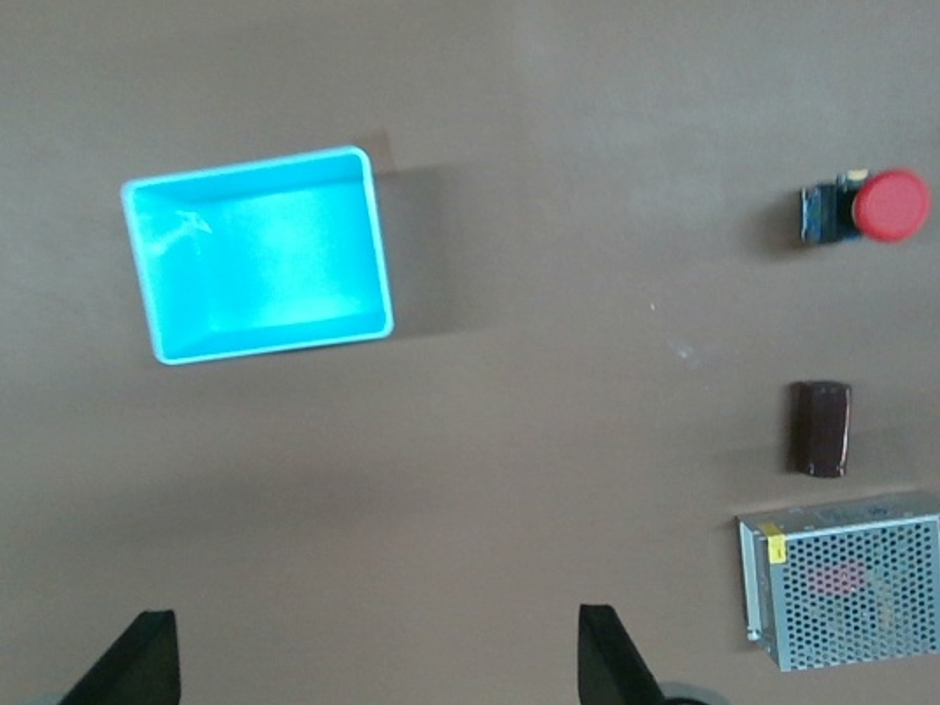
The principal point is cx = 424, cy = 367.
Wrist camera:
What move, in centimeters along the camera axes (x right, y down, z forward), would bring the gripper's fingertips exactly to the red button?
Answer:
(26.5, -15.2, 20.1)
